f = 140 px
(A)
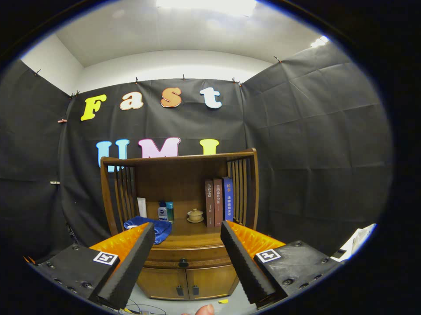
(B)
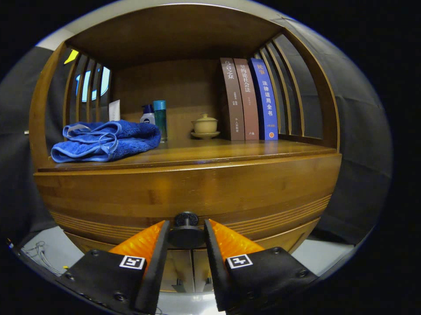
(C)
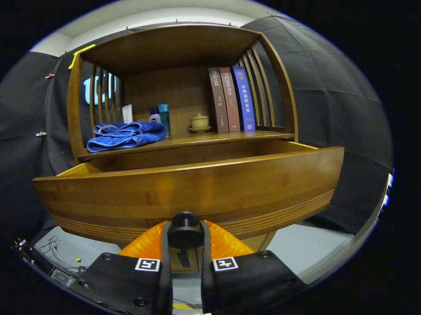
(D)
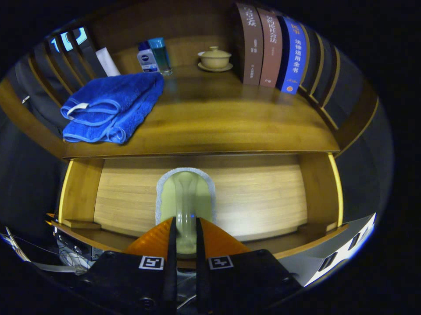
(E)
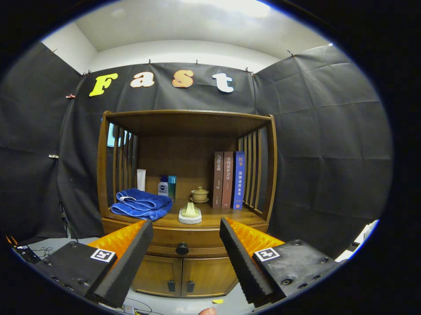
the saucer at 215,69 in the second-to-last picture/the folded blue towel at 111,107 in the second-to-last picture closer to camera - the folded blue towel
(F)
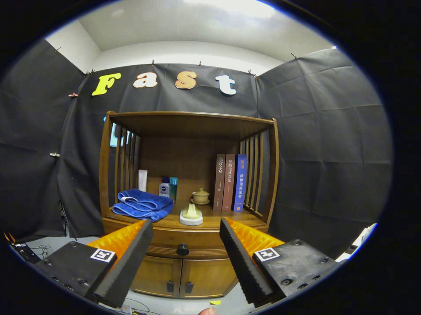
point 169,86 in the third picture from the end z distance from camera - 27 centimetres
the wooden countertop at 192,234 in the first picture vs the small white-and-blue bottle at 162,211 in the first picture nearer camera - the wooden countertop
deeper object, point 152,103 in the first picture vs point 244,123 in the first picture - point 244,123 in the first picture
